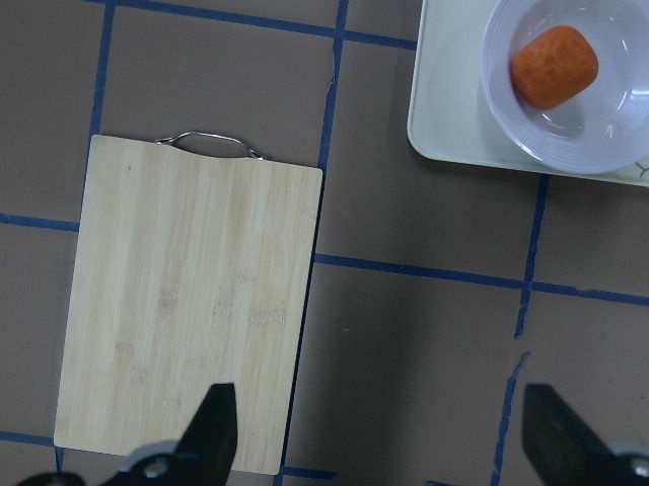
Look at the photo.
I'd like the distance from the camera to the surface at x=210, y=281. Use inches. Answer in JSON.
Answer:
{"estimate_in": 19.5}
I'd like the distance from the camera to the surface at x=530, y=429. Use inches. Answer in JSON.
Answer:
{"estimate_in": 5.5}
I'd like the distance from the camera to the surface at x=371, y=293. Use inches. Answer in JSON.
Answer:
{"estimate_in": 20.0}
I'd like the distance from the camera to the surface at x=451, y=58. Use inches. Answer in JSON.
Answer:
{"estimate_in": 19.7}
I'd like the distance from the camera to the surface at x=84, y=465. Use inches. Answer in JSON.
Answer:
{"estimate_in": 20.1}
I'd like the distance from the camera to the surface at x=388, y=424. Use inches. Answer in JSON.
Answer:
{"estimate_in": 20.3}
